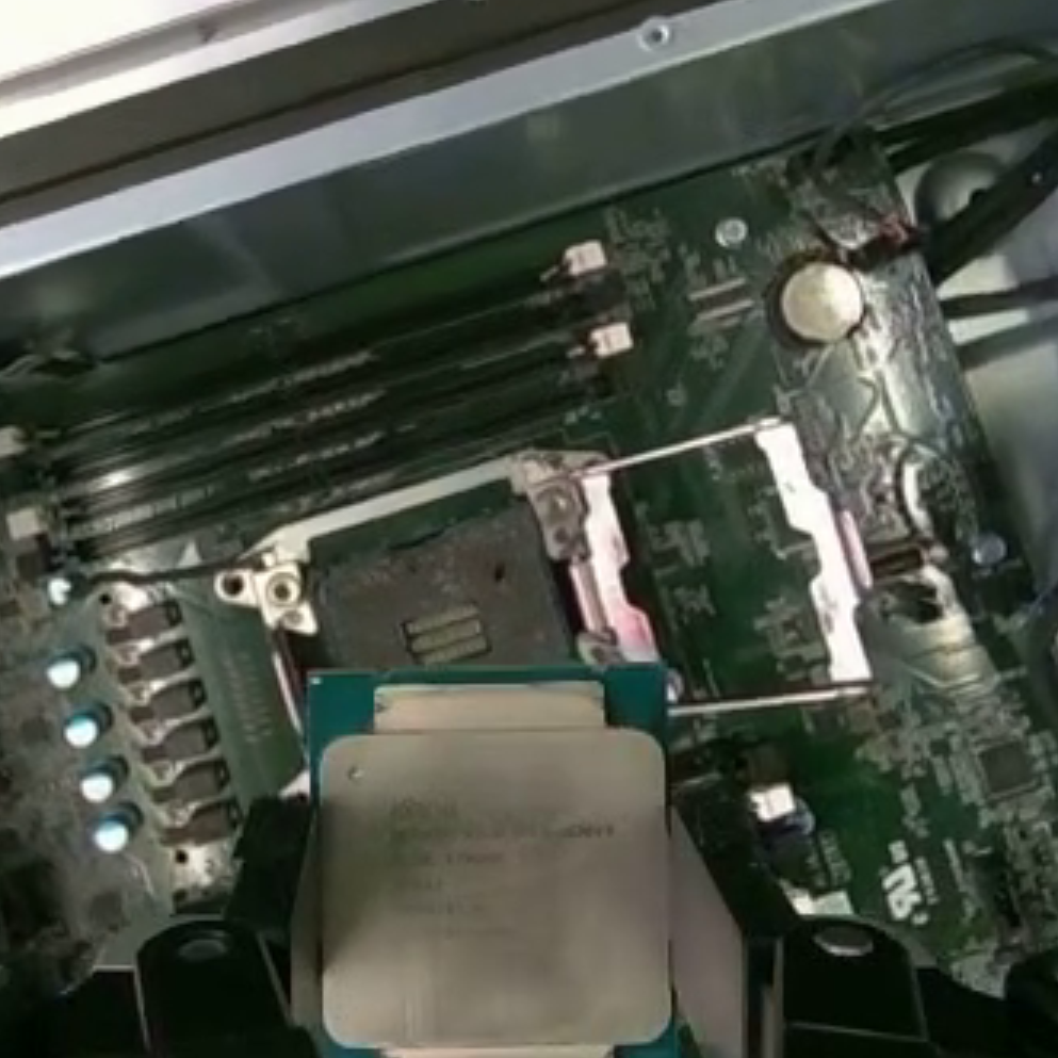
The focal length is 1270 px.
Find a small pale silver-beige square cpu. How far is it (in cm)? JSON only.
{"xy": [493, 861], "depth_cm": 15.5}
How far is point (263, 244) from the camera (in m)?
0.257
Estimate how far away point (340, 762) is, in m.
0.156
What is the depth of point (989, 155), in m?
0.337
